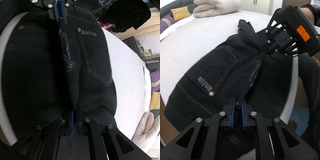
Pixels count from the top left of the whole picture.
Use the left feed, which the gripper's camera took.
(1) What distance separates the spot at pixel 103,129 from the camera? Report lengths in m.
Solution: 0.065
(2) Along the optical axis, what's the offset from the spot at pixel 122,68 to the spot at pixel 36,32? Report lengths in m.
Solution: -0.241
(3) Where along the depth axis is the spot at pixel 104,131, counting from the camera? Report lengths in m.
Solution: 0.063
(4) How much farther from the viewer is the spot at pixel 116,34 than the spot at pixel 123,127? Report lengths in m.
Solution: 0.868
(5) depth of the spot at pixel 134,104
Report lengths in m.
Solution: 0.483
